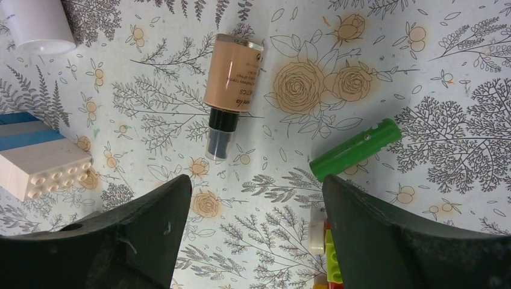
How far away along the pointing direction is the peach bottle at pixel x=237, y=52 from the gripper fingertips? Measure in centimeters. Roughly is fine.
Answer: 8 cm
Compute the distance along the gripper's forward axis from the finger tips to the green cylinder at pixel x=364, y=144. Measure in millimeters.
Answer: 41 mm
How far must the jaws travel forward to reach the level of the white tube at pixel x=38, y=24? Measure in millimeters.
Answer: 139 mm
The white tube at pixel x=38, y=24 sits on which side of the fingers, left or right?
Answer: Left
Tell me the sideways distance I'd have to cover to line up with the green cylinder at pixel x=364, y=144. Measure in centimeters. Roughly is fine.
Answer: Right: 8 cm
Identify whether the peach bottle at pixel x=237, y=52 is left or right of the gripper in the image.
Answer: Left
